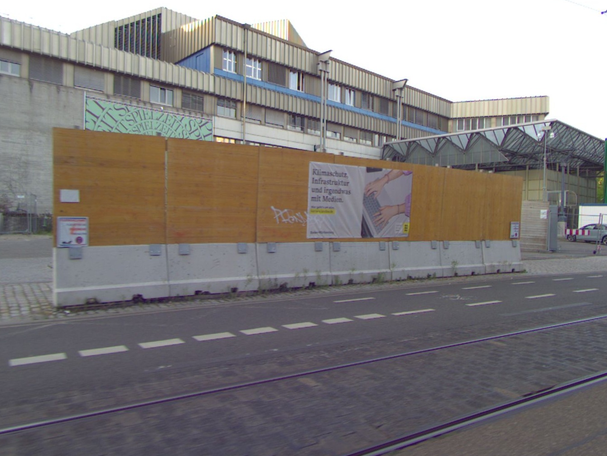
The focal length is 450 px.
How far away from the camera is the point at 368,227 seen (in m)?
11.6

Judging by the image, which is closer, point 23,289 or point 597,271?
point 23,289

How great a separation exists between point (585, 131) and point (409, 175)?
3593 cm

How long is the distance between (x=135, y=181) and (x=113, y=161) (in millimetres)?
512

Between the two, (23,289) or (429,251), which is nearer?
(23,289)

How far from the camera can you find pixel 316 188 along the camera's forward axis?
34.4 ft

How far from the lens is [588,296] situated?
973 cm

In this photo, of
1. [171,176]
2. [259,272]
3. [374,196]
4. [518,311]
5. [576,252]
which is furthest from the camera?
[576,252]

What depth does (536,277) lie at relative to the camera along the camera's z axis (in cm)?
1301

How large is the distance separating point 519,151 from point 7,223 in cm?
4079

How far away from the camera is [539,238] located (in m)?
23.7

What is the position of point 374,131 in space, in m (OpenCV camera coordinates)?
(7.56, -10.00, 48.72)

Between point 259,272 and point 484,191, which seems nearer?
point 259,272

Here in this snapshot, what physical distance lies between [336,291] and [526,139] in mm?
37551

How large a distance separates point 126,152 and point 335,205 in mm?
5043

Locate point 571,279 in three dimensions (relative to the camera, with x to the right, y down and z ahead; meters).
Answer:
(7.03, 1.30, 12.48)

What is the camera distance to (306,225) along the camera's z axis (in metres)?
10.4

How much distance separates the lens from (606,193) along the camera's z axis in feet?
126

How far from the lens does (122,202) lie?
8.03 meters

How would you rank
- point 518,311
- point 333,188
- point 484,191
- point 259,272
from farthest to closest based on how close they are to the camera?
point 484,191 > point 333,188 > point 259,272 > point 518,311

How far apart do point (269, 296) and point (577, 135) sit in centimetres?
4056

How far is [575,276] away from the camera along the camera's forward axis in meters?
13.7

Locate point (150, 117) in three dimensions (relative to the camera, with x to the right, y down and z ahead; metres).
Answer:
(-10.44, -7.27, 29.53)
